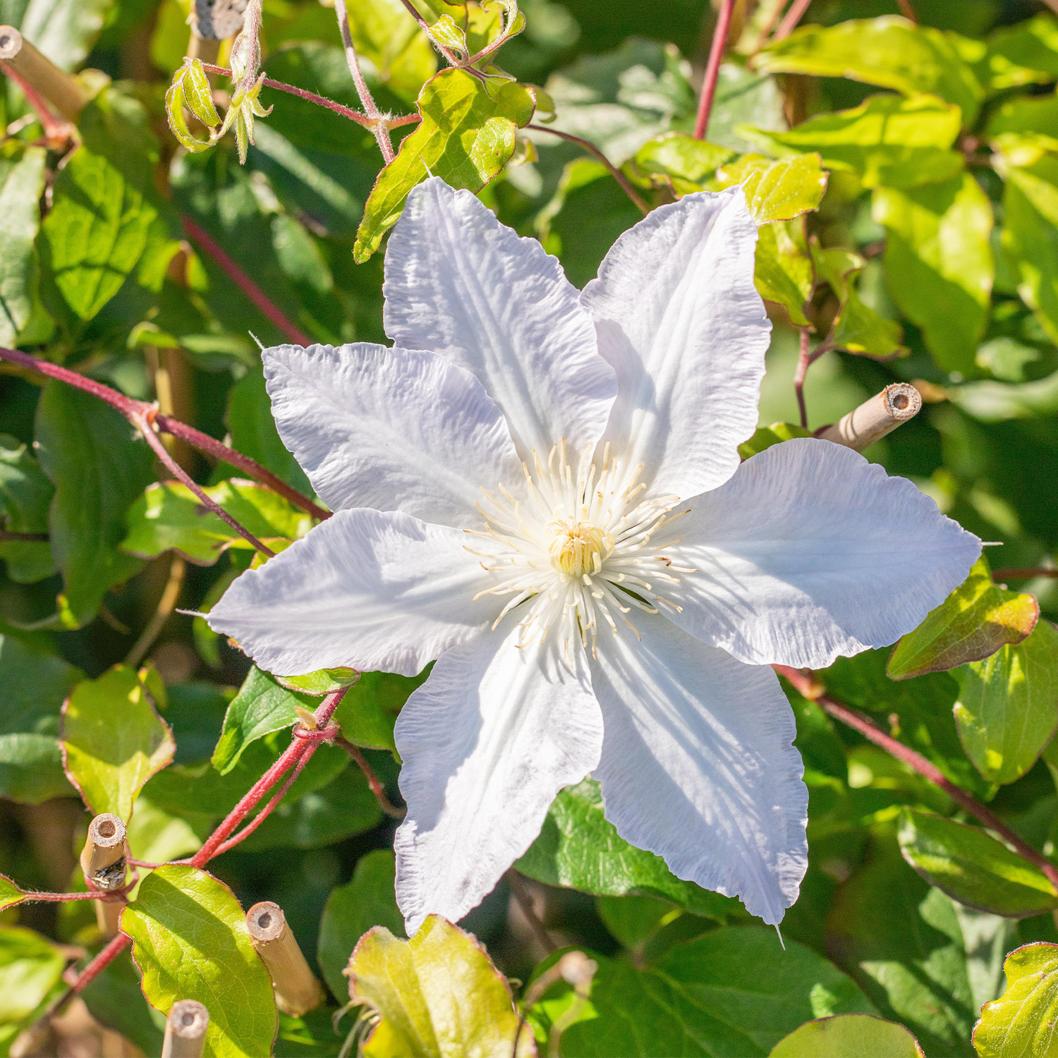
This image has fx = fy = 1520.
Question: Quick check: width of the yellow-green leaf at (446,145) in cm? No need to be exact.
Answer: 2 centimeters

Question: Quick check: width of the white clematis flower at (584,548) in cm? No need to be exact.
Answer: 14 centimeters

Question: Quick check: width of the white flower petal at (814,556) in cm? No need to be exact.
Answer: 4 centimeters

